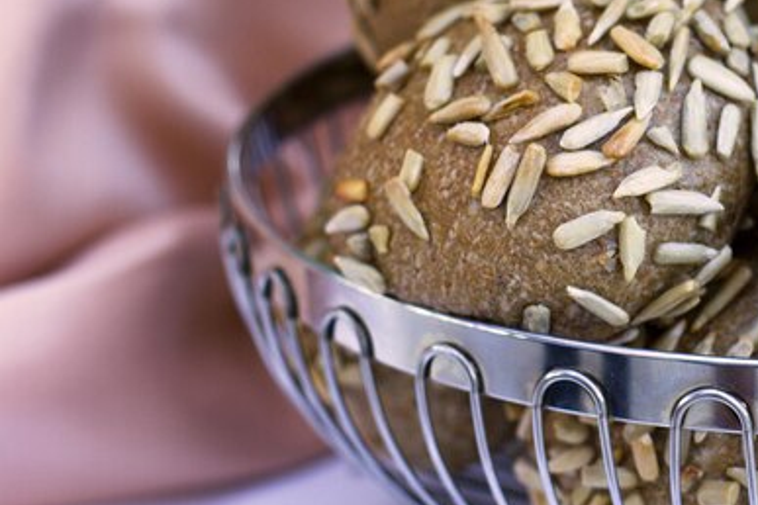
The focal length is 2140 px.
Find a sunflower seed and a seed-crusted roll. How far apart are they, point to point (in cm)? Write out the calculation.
Sunflower seed: pixel (525, 183), depth ≈ 34.5 cm
Seed-crusted roll: pixel (565, 151), depth ≈ 34.6 cm
Offset across the image ≈ 0.8 cm
Depth offset = 34.6 - 34.5 = 0.1 cm
Total distance = sqrt(offset across the image^2 + depth offset^2) = sqrt(0.8^2 + 0.1^2) = 0.8 cm
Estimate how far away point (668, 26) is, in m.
0.359
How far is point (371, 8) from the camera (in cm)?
40.6
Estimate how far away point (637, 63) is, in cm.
35.4
